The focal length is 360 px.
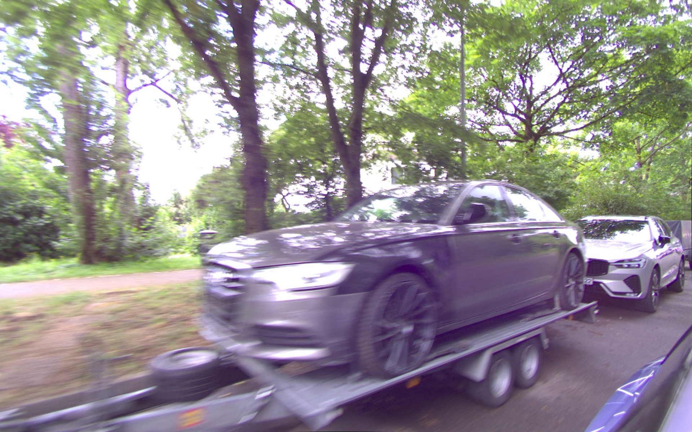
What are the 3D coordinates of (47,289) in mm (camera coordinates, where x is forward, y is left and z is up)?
(6725, 5521, -1402)

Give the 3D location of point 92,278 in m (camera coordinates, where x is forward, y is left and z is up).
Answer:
(8.07, 5.62, -1.45)

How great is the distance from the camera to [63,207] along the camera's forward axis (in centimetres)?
1052

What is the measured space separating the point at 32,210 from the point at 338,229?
2109 cm

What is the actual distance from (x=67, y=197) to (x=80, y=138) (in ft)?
5.65

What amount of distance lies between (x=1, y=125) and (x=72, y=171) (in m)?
19.4

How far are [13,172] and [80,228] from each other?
10543 millimetres

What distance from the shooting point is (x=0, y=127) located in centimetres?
2323

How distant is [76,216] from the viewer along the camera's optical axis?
9.50 metres

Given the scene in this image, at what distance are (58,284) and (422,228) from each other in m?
7.95

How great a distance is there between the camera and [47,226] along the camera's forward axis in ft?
59.0

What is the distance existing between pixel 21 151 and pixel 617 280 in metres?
14.5

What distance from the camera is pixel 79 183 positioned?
10.3m

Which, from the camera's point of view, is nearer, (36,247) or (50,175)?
(50,175)

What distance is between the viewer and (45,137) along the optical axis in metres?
10.2

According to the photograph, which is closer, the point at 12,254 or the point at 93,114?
the point at 93,114

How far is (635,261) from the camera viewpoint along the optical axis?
5950 mm

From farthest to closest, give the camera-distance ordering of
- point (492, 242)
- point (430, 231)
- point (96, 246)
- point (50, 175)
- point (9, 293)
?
1. point (50, 175)
2. point (96, 246)
3. point (9, 293)
4. point (492, 242)
5. point (430, 231)

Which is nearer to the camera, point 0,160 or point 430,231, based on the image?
point 430,231

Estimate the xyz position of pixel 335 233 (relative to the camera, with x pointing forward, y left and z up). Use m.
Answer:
(2.40, 0.04, -0.14)

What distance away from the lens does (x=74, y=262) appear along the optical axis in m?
9.68

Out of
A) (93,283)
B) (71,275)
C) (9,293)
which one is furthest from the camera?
(71,275)

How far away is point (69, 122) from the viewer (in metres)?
10.2
